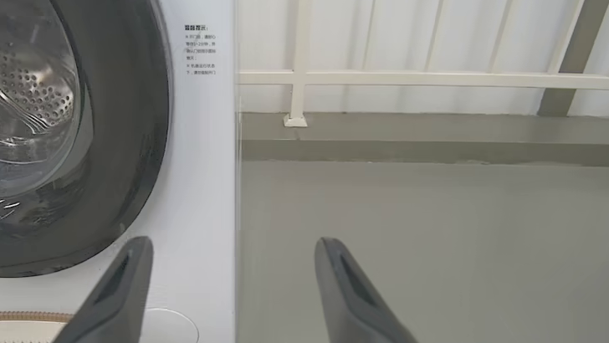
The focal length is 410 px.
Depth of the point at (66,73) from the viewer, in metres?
0.39
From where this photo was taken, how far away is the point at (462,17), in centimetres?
125
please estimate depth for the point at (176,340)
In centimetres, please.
55
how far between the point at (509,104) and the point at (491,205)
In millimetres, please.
479
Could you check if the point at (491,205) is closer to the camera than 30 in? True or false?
false
